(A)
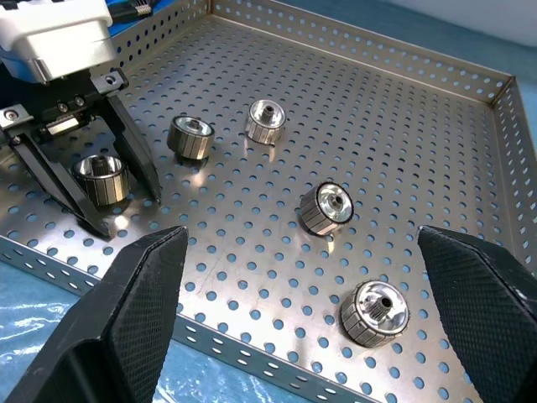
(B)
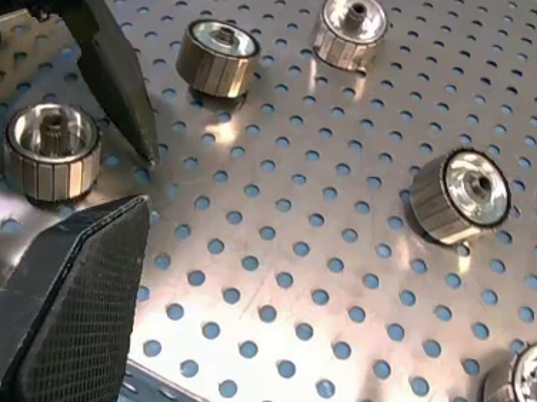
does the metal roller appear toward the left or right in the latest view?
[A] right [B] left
[B]
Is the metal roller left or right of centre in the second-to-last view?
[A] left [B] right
[B]
